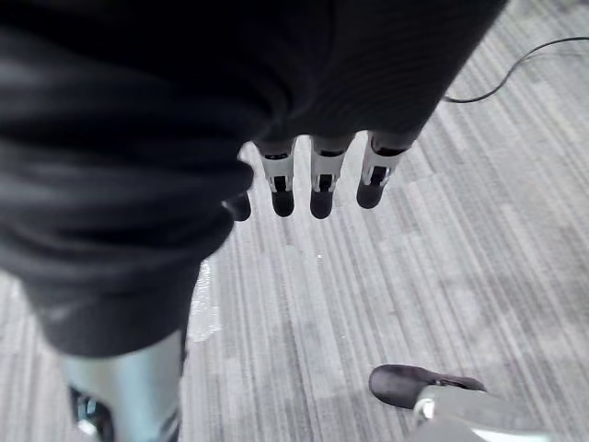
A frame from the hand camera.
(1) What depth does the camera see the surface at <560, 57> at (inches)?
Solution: about 26 in
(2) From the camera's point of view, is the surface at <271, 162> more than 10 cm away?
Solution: yes
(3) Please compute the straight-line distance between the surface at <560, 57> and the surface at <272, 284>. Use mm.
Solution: about 843 mm
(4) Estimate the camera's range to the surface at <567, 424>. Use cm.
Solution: about 46 cm
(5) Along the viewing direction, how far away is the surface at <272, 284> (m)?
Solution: about 0.66 m
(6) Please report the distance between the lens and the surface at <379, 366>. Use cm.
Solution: about 56 cm
